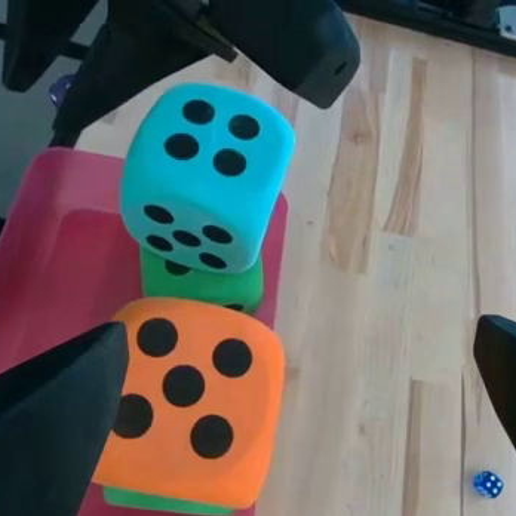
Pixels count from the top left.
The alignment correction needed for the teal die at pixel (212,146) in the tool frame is 39 millimeters left and 26 millimeters up.
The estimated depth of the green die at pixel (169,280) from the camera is 301 millimeters.
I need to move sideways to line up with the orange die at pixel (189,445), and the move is 41 millimeters left.
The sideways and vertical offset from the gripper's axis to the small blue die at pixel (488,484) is 150 millimeters right and 215 millimeters down.
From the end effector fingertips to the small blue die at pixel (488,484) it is 315 millimeters.
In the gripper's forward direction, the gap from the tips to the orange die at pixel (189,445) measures 54 millimeters.
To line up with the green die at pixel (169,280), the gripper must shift left.
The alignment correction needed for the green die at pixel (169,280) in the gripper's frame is 71 millimeters left and 59 millimeters down.
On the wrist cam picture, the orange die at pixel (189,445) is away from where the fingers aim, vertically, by 75 millimeters down.
